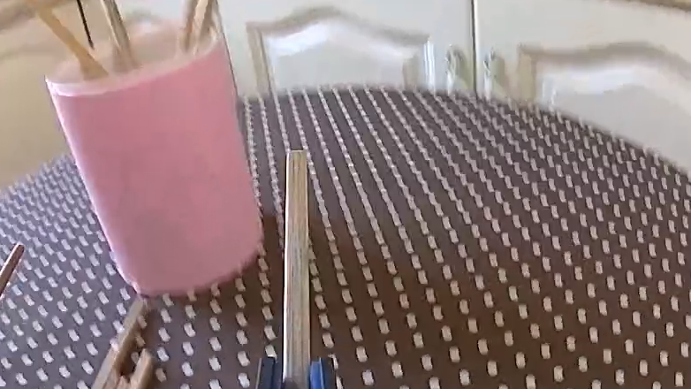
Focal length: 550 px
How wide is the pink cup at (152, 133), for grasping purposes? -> Around 77 millimeters across.
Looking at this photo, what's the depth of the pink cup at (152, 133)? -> Estimated at 219 millimeters.
